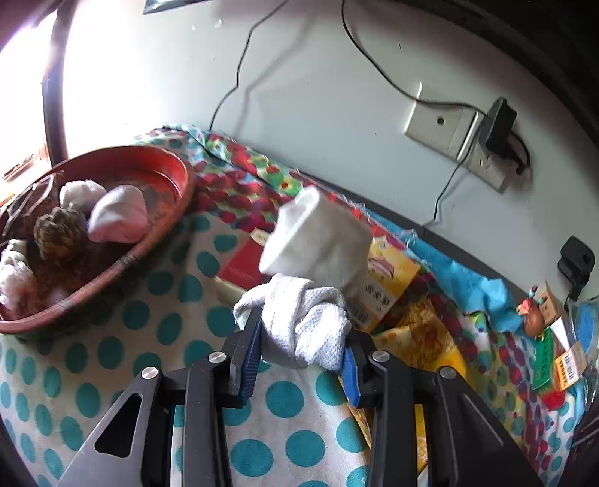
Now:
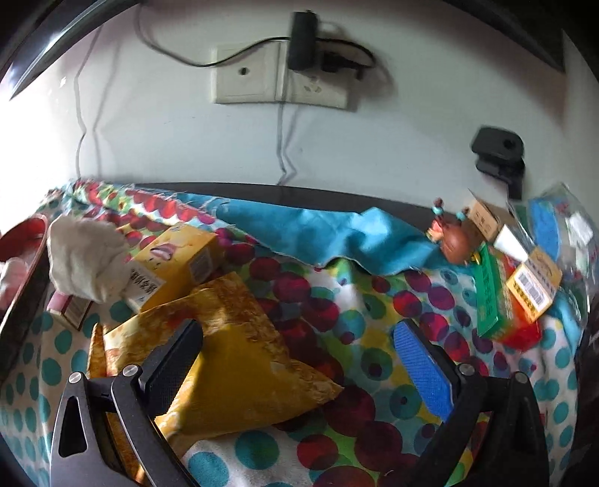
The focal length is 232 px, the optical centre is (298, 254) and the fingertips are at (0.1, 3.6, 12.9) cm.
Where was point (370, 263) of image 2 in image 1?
[492, 321]
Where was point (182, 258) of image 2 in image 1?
[402, 279]
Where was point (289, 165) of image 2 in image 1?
[439, 213]
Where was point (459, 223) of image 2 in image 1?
[537, 306]
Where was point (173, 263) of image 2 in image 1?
[397, 282]
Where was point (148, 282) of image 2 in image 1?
[380, 294]
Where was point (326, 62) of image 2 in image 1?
[505, 150]
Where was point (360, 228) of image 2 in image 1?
[487, 291]
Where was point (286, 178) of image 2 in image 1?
[432, 223]
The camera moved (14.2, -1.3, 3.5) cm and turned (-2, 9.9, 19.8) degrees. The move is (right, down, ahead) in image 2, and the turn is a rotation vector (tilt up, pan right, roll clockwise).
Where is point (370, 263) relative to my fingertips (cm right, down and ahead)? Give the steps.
Same point in image 1: (492, 321)
Lens distortion: too large to triangulate
Depth by eye ≈ 19.8 cm
Right of the camera ≈ 6.4 cm
Down from the camera ≈ 0.8 cm
Offset = (right, down, depth) − fingertips = (6.4, 0.8, 19.8) − (0.1, 3.6, 12.9) = (6.3, -2.8, 6.9) cm
If I closed now, would that point be between the fingertips? no
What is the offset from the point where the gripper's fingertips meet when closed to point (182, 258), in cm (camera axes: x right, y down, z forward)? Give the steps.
Same point in image 1: (402, 279)
Lens distortion: too large to triangulate
Depth by eye ≈ 15.5 cm
Right of the camera ≈ -8.5 cm
Down from the camera ≈ 0.3 cm
Offset = (right, down, depth) − fingertips = (-8.5, 0.3, 15.5) − (0.1, 3.6, 12.9) = (-8.6, -3.3, 2.6) cm
If I closed now, would that point be between the fingertips? no
